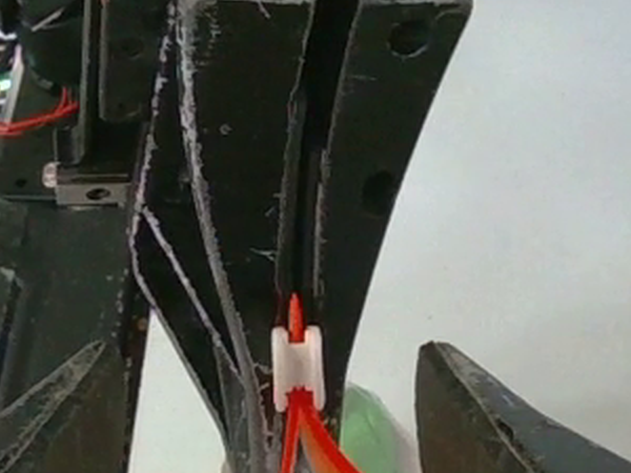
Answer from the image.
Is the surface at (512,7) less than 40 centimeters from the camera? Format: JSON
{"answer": false}
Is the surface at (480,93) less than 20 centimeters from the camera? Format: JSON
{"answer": false}
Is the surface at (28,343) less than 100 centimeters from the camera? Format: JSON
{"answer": true}
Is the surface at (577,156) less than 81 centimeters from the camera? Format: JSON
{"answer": true}
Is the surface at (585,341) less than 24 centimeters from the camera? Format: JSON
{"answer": false}
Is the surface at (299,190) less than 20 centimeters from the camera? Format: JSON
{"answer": true}
